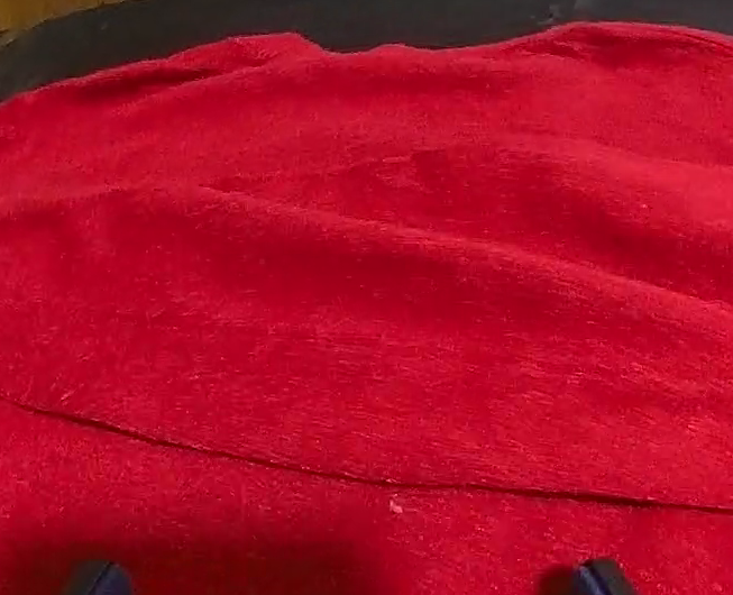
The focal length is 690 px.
Relative to the red knitted sweater @ column 395, row 308, point column 660, row 125 is further back by 4.3 centimeters.
Between point column 631, row 190 and point column 722, row 512, the one that comes first in depth is point column 722, row 512.
Between point column 604, row 206 and point column 340, row 512, the one closer to the camera is point column 340, row 512.
Point column 476, row 88 has a depth from the camera of 22.7 centimeters.
A string stretched from point column 660, row 125 to the red knitted sweater @ column 395, row 308 would measure 11.1 centimeters.
